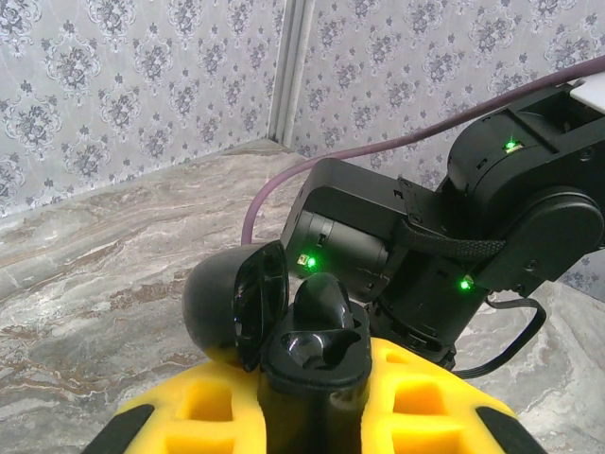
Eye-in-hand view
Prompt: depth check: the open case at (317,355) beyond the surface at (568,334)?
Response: no

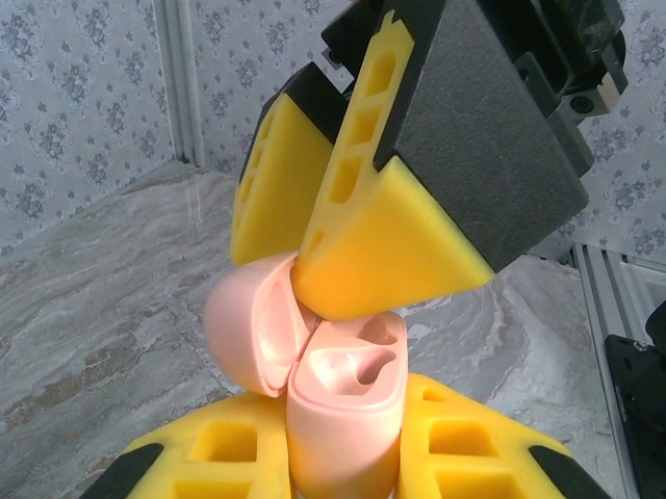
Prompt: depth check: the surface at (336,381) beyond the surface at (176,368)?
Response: no

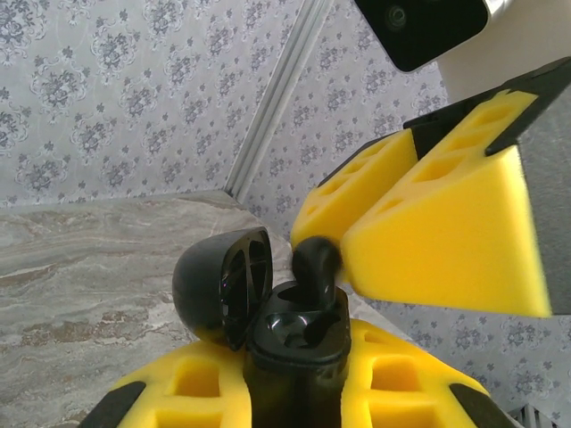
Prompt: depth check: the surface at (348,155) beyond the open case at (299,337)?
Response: yes

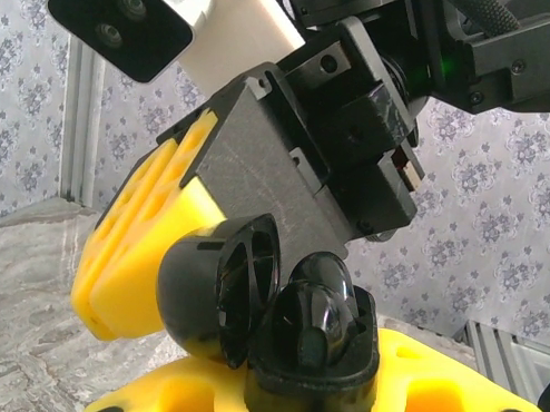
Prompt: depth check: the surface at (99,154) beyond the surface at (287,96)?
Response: yes

